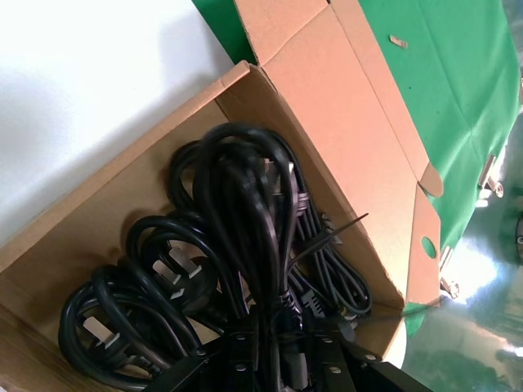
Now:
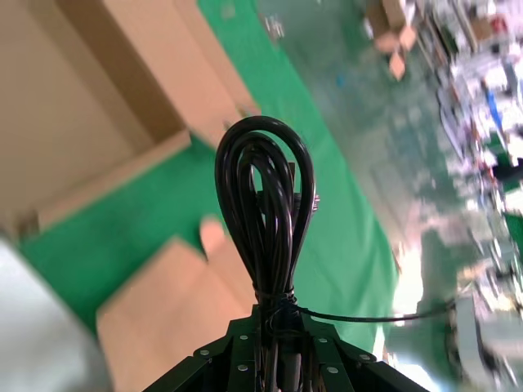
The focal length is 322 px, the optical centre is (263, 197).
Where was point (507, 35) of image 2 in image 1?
out of view
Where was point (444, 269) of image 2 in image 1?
out of view
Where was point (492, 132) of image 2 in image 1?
out of view
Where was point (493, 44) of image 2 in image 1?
out of view
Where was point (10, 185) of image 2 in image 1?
out of view
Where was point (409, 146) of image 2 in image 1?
out of view
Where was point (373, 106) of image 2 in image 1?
out of view
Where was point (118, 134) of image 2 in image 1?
out of view
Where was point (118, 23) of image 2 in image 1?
out of view
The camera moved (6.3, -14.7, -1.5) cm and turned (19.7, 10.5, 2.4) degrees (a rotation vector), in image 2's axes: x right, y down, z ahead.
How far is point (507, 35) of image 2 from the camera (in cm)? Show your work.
Match in image 1: out of view, so can't triangulate
Depth by eye ≈ 464.4 cm
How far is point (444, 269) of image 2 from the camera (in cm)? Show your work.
Match in image 1: out of view, so can't triangulate
Depth by eye ≈ 341.5 cm
